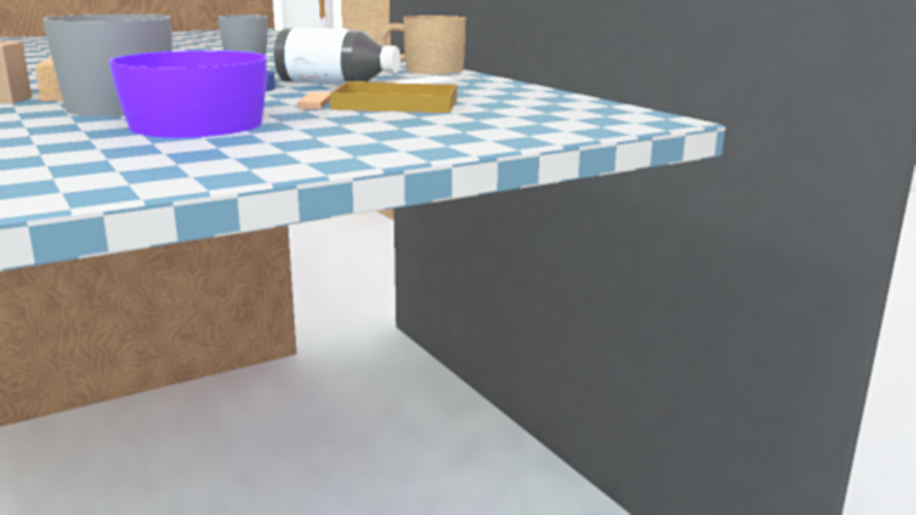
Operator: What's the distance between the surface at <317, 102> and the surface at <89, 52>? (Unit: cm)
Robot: 21.2
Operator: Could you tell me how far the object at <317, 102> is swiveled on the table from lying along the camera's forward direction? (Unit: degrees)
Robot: 3
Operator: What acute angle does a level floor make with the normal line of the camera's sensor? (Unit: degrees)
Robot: 20
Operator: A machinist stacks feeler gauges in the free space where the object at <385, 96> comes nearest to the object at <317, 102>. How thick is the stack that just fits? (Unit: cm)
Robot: 1.0
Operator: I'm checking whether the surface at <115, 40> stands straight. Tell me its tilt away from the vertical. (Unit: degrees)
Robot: 3
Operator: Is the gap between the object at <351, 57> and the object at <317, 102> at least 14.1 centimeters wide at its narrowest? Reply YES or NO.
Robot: NO
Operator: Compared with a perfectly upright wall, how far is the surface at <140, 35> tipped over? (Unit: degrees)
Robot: 3
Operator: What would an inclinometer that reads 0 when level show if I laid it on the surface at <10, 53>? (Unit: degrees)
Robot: 89
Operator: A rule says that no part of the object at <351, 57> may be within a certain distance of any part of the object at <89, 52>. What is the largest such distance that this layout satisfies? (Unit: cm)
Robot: 14.9
